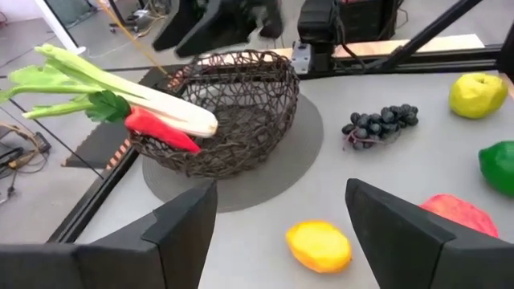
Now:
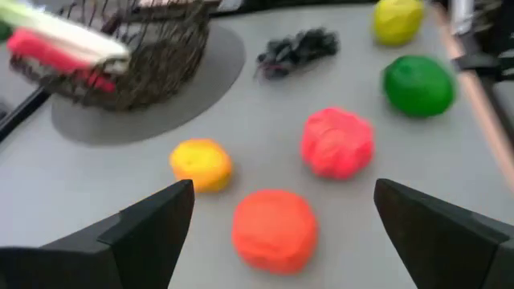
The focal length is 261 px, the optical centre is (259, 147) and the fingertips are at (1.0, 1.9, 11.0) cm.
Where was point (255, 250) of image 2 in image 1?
out of view
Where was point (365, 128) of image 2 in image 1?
[485, 217]
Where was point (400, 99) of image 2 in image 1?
[502, 182]
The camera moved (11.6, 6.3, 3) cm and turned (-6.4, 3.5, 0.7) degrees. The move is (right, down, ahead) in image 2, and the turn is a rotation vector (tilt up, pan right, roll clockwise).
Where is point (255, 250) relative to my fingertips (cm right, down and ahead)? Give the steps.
Match in image 1: out of view, so can't triangulate
Depth by eye ≈ 20.5 cm
Right of the camera = (x - centre x) × depth / focal length = (255 - 259) × 20.5 / 261 = -0.3 cm
Down from the camera = (y - centre y) × depth / focal length = (250 - 147) × 20.5 / 261 = 8.1 cm
Offset = (right, down, depth) - fingertips = (-0.3, 8.1, 20.5) - (1.0, 1.9, 11.0) = (-1.3, 6.2, 9.5) cm
Is that point where the fingertips would close? no
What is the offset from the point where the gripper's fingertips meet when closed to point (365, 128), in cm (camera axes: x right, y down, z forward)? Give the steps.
Match in image 1: (485, 217)
Lens distortion: small
Without the rotation = (485, 217) rotated by (6.4, -3.5, -0.7) degrees = (455, 182)
Shift in x = 455 - 365 = 90 px
Pixels from centre = 455 - 259 = 196 px
Depth = (focal length × move right - pixels from centre × move ahead) / shift = (261 × 11.6 - 196 × 3) / 90 = (3027.6 - 588) / 90 = 2439.6 / 90 = 27.1 cm
Right of the camera ≈ 11.2 cm
Down from the camera ≈ -1.9 cm
Offset = (right, down, depth) - fingertips = (11.2, -1.9, 27.1) - (1.0, 1.9, 11.0) = (10.2, -3.8, 16.1) cm
Is that point where the fingertips would close? no
